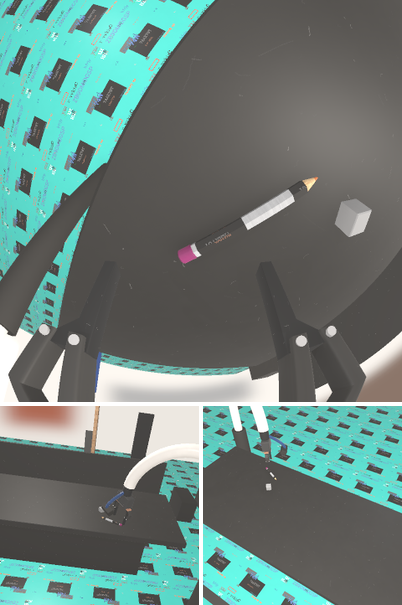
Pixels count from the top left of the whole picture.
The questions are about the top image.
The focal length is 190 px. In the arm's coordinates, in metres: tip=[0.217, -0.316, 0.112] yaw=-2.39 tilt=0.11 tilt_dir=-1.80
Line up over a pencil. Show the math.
Pencil: pixel (245, 221)
Going straight down, the gripper lands at: (182, 224)
Error right in the image ≈ 0.040 m
Error up in the image ≈ 0.005 m
Image right, in the arm's axes = (cos(yaw), sin(yaw)) = (cos(-2.39), sin(-2.39)) = (-0.731, -0.683)
Image up, in the arm's axes = (-sin(yaw), cos(yaw)) = (0.683, -0.731)
Move = error right · image right + error up · image up = 0.040 · (-0.731, -0.683) + 0.005 · (0.683, -0.731) = (-0.026, -0.031) m
Target = tip + move = (0.217, -0.316) + (-0.026, -0.031) = (0.191, -0.347) m
Length of the move = √((-0.026)² + (-0.031)²) = 0.040 m
Already lined up (within 0.02 m)? 0.040 ≥ 0.02, so no
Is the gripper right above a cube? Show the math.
Cube: pixel (353, 217)
Going straight down, the gripper lands at: (182, 224)
Error right in the image ≈ 0.139 m
Error up in the image ≈ 0.005 m
Image right, in the arm's axes = (cos(yaw), sin(yaw)) = (cos(-2.39), sin(-2.39)) = (-0.731, -0.683)
Image up, in the arm's axes = (-sin(yaw), cos(yaw)) = (0.683, -0.731)
Move = error right · image right + error up · image up = 0.139 · (-0.731, -0.683) + 0.005 · (0.683, -0.731) = (-0.098, -0.099) m
Target = tip + move = (0.217, -0.316) + (-0.098, -0.099) = (0.119, -0.415) m
Length of the move = √((-0.098)² + (-0.099)²) = 0.139 m
Lined up (within 0.02 m)? 0.139 ≥ 0.02, so no
